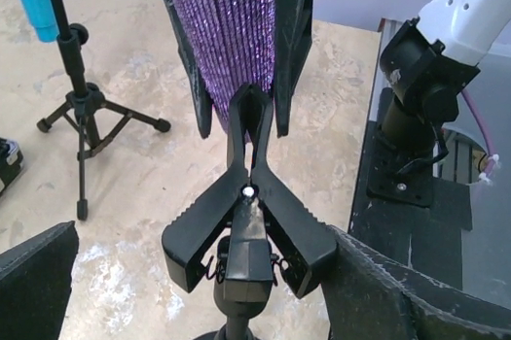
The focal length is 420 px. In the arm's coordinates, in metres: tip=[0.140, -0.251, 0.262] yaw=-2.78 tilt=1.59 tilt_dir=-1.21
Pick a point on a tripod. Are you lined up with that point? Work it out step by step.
Tripod: at (84, 101)
Where the gripper would land, going straight down: (196, 234)
Error right in the picture ≈ -0.132 m
Error up in the picture ≈ 0.261 m
Picture right, in the arm's axes = (cos(yaw), sin(yaw)) = (cos(-2.78), sin(-2.78)) = (-0.935, -0.354)
Picture up, in the arm's axes = (-sin(yaw), cos(yaw)) = (0.354, -0.935)
Move = error right * picture right + error up * picture up = -0.132 * (-0.935, -0.354) + 0.261 * (0.354, -0.935) = (0.216, -0.197) m
Target = tip + move = (0.140, -0.251) + (0.216, -0.197) = (0.356, -0.448) m
Length of the move = sqrt(0.216^2 + (-0.197)^2) = 0.292 m
Lined up (within 0.02 m)? 0.292 >= 0.02, so no
